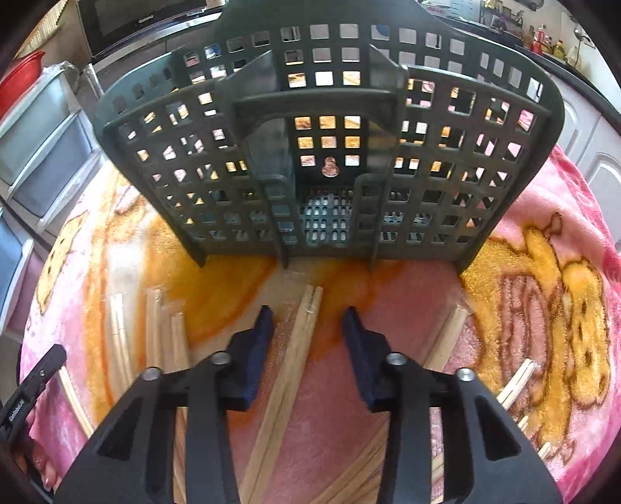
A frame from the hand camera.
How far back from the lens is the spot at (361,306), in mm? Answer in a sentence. It's about 123 millimetres away.
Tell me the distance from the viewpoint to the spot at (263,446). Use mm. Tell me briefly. Maybe 89 millimetres.
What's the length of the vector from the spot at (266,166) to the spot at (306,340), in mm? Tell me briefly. Looks like 85 millimetres.
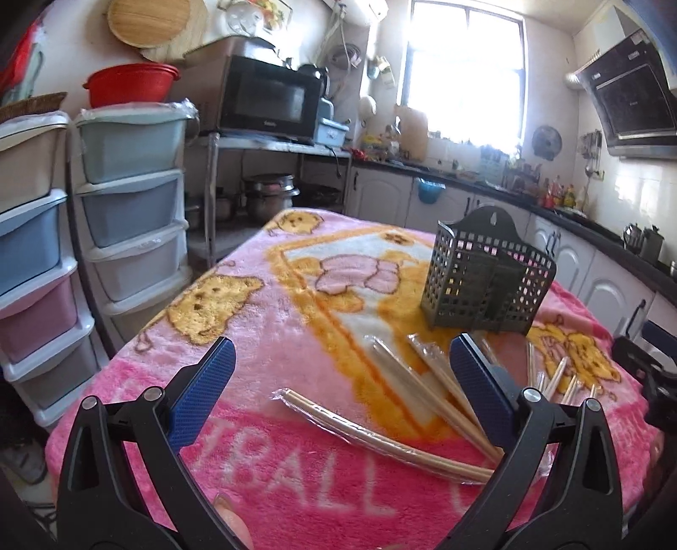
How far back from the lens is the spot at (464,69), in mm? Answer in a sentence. It's about 1594 millimetres away.
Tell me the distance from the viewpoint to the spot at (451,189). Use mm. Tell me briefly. Maybe 1469 millimetres.
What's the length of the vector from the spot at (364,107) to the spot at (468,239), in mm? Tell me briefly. Looks like 1866 millimetres.
